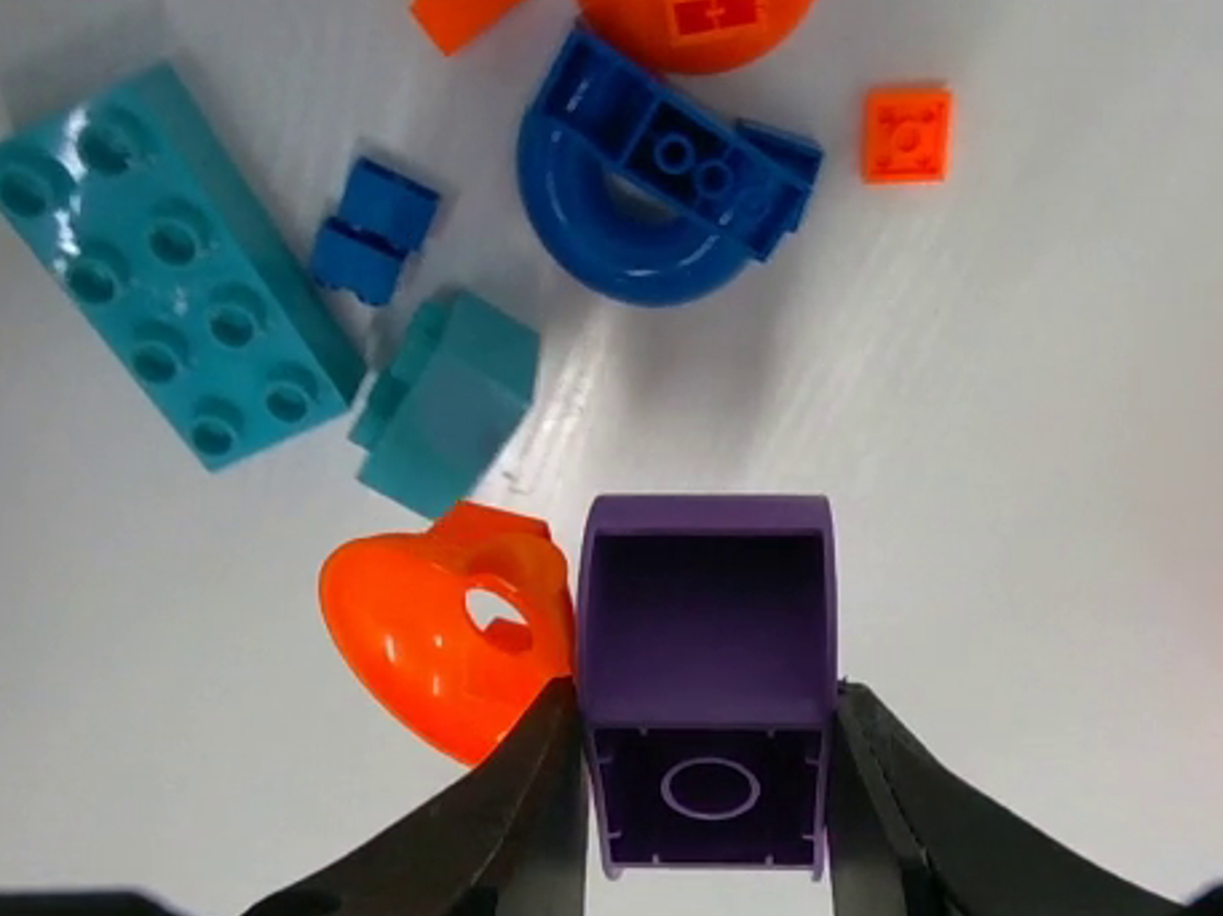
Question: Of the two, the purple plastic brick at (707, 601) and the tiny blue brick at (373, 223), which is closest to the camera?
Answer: Pretty sure it's the purple plastic brick.

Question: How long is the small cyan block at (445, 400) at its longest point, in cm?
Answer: I make the small cyan block at (445, 400) about 4.2 centimeters.

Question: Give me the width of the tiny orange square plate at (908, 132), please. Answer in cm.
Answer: Just about 1.7 centimeters.

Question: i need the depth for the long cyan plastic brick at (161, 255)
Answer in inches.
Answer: That's 6.9 inches.

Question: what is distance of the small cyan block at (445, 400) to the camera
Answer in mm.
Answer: About 185 millimeters from the camera.

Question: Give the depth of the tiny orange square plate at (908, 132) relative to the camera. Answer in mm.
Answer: Somewhere near 196 millimeters.

